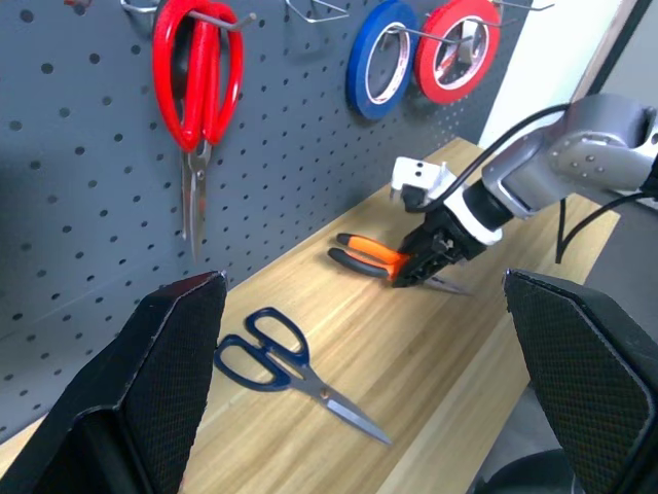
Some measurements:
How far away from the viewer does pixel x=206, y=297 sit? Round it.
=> 9 centimeters
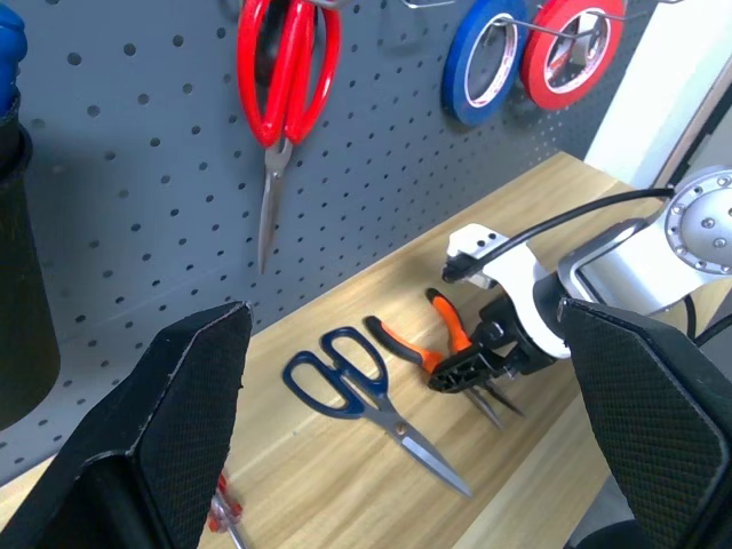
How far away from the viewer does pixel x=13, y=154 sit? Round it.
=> 14 centimeters
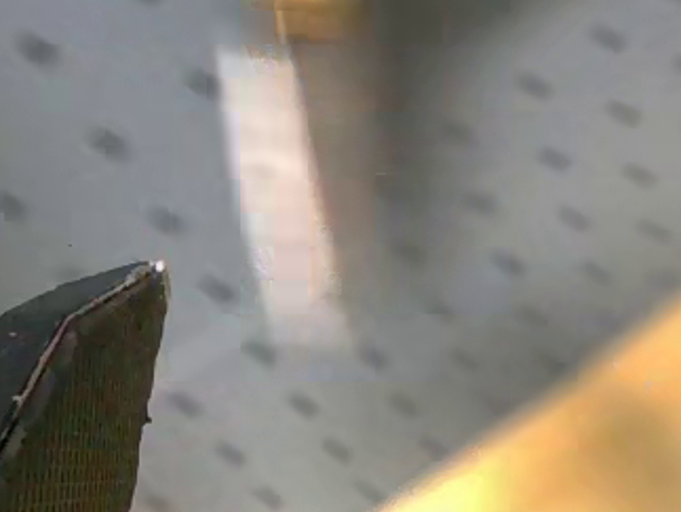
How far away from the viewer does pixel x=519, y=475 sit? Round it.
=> 25 centimeters
